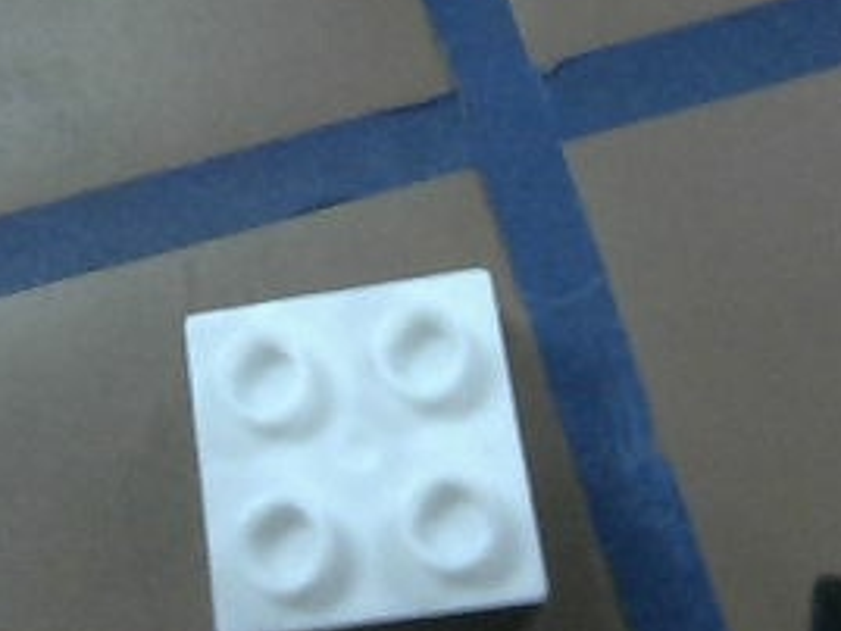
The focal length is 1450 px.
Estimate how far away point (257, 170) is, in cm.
17.5
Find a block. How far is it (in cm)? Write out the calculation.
Location: (357, 432)
Endpoints: (340, 292), (383, 620)
Apparent size = sqrt((383 - 340)^2 + (620 - 292)^2) = 331 px
Actual size ≈ 3.1 cm
Distance = focal length * actual size / apparent size = 1450 * 3.1 / 331 = 13.6 cm
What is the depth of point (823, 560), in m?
0.149
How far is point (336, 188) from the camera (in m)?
0.172
